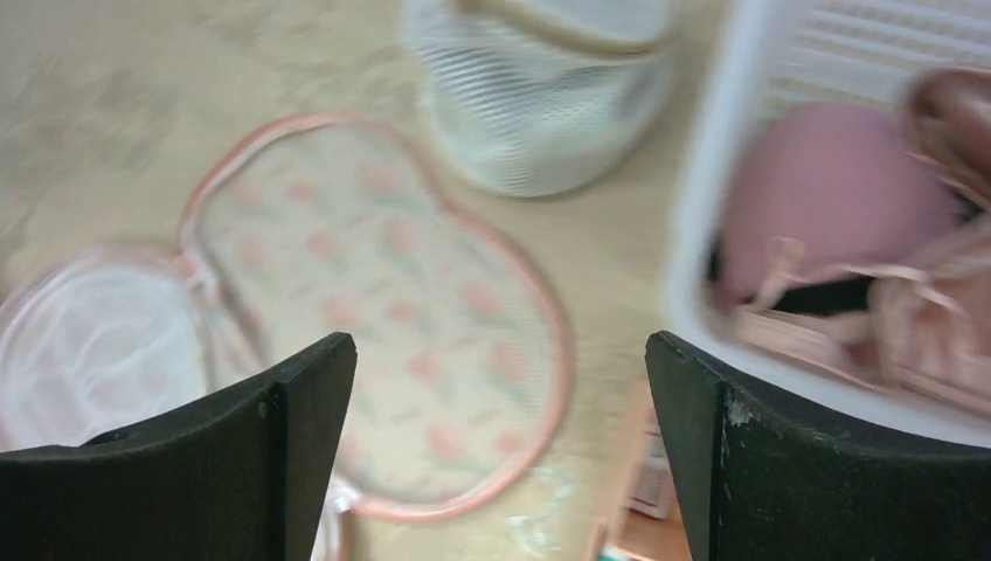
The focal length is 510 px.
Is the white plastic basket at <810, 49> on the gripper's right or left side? In this image, the white plastic basket at <810, 49> sits on the gripper's right.
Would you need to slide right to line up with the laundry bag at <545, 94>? yes
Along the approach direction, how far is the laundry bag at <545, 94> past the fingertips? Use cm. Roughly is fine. Along where the gripper points, the separation between its tips and the laundry bag at <545, 94> is 17 centimetres.
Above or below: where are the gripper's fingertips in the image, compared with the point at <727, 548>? In the image, the gripper's fingertips are above the point at <727, 548>.
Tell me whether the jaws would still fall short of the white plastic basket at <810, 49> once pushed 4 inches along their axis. yes
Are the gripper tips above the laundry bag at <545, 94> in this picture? No.
